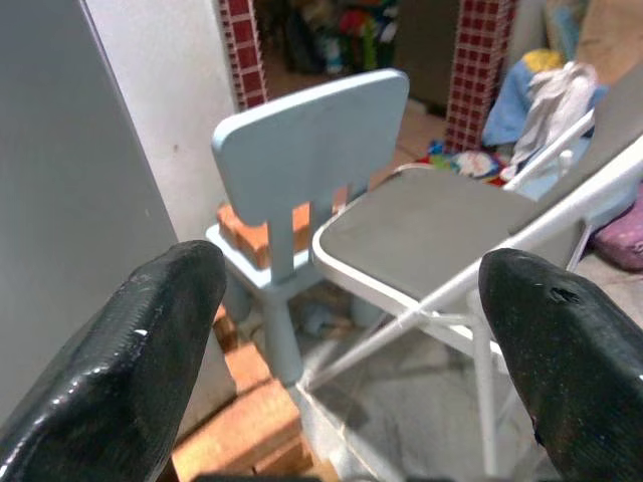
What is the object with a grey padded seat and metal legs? A folding chair
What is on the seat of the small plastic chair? Orange-brown bricks
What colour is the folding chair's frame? The folding chair's frame is white.
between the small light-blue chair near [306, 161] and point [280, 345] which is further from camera point [280, 345]
